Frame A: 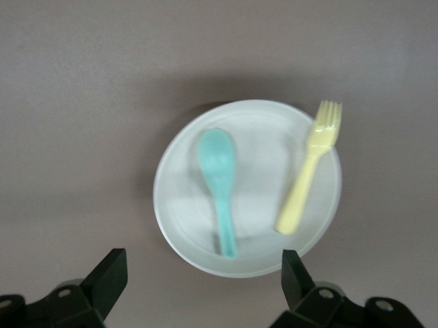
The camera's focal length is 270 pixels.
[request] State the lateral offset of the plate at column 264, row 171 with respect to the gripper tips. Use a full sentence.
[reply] The lateral move that lines the hand up with the plate at column 264, row 171 is 5.7 centimeters right.
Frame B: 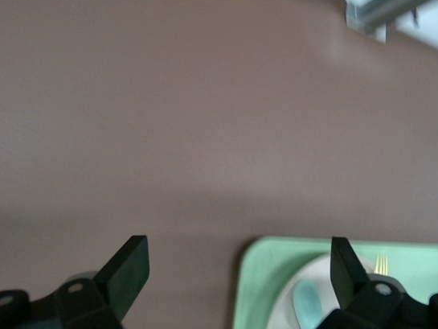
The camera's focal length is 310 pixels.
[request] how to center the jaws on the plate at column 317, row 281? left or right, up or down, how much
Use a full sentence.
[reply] Lining the jaws up with the plate at column 317, row 281 requires a translation of 8.1 centimeters right and 12.9 centimeters down.
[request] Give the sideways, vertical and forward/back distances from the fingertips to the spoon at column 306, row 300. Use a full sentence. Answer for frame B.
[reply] To touch the spoon at column 306, row 300, the robot must shift its gripper 6.6 centimeters right, 14.3 centimeters down and 18.7 centimeters forward.
